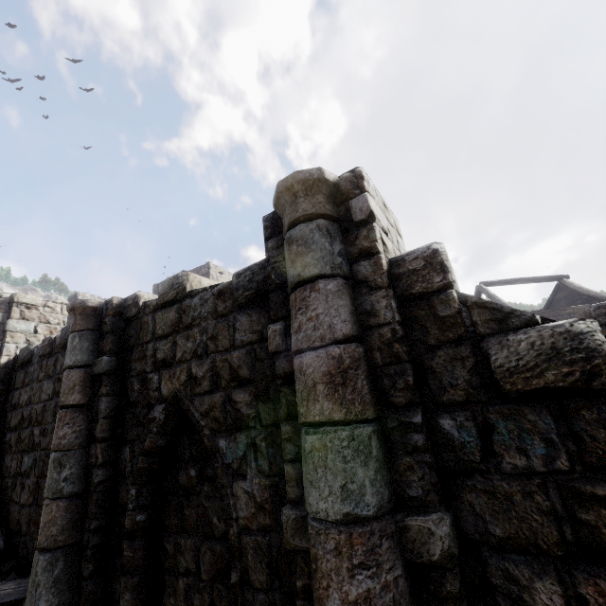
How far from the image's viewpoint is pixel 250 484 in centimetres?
320

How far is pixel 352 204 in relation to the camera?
295 centimetres

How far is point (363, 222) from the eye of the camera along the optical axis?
9.39 ft

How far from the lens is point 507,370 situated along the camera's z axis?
2.19 metres

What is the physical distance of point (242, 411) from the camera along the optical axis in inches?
137

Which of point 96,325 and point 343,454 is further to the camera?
point 96,325

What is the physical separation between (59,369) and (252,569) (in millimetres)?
5819

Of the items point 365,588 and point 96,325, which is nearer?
point 365,588

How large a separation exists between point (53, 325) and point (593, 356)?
1153cm

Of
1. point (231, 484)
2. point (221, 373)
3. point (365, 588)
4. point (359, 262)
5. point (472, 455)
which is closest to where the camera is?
point (365, 588)

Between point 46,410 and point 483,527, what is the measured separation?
7.73m

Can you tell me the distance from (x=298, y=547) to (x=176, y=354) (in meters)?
2.87

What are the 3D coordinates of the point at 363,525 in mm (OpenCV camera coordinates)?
(412, 1520, 2074)

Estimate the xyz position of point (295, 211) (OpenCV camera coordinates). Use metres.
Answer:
(-0.07, -0.91, 3.01)

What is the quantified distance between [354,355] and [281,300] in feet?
3.56

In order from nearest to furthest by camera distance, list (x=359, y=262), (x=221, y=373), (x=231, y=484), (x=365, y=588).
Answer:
(x=365, y=588) → (x=359, y=262) → (x=231, y=484) → (x=221, y=373)

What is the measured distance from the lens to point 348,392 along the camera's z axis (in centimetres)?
234

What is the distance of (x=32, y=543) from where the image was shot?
211 inches

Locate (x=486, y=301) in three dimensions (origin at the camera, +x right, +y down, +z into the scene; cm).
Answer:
(146, -1, 241)

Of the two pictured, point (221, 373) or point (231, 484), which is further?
point (221, 373)

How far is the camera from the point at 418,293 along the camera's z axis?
2.66 metres

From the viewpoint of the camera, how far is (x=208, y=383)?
3.87 meters

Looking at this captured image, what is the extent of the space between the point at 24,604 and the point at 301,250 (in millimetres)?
6091
